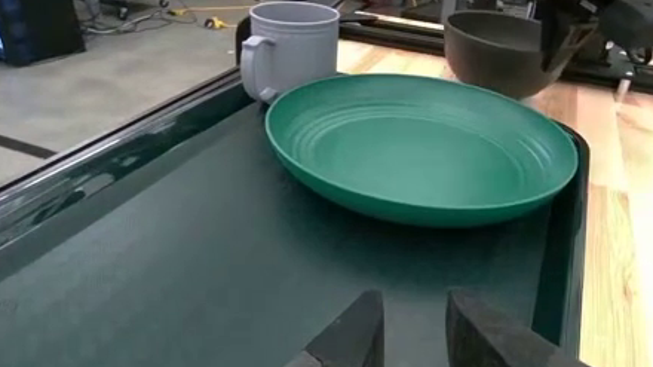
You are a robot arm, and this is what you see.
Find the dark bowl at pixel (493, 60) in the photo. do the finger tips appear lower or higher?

lower

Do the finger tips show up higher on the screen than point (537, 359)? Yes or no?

yes

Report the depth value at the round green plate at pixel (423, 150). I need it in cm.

43.1 cm

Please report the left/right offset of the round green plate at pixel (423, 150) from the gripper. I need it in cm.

right: 3.1 cm

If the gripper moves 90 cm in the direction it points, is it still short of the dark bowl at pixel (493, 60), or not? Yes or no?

no

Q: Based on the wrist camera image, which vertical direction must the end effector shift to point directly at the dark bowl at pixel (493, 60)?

up

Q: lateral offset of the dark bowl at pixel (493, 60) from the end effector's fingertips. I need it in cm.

right: 10.8 cm

